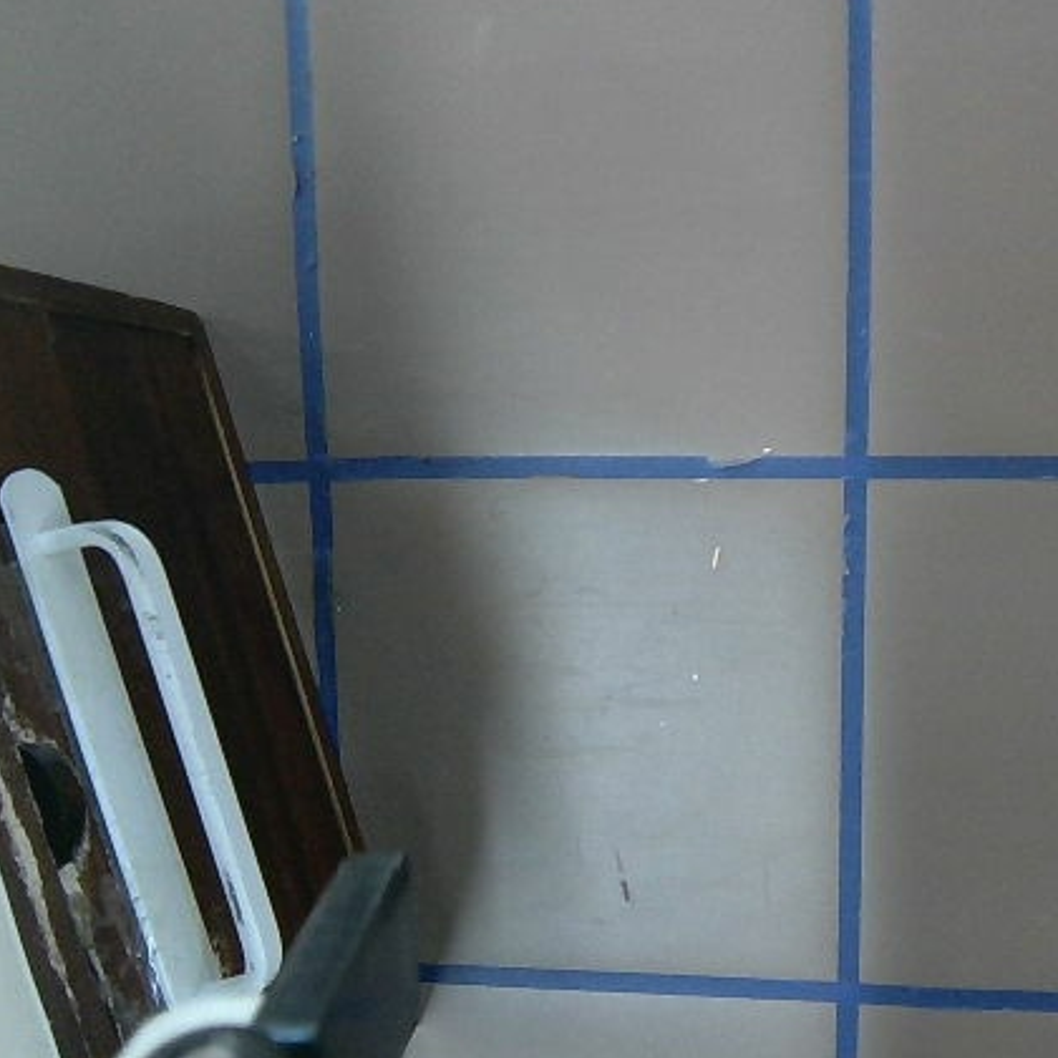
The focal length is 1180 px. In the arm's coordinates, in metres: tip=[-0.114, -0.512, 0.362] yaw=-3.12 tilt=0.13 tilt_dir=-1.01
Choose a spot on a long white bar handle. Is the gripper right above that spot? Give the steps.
Long white bar handle: at (46, 537)
Spot straight below the gripper: (782, 601)
Error right in the picture ≈ -0.227 m
Error up in the picture ≈ 0.038 m
Picture right, in the arm's axes = (cos(yaw), sin(yaw)) = (cos(-3.12), sin(-3.12)) = (-1.000, -0.022)
Picture up, in the arm's axes = (-sin(yaw), cos(yaw)) = (0.022, -1.000)
Move = error right · picture right + error up · picture up = -0.227 · (-1.000, -0.022) + 0.038 · (0.022, -1.000) = (0.228, -0.033) m
Target = tip + move = (-0.114, -0.512) + (0.228, -0.033) = (0.114, -0.545) m
Length of the move = √(0.228² + (-0.033)²) = 0.230 m
Lined up (within 0.02 m)? 0.230 ≥ 0.02, so no
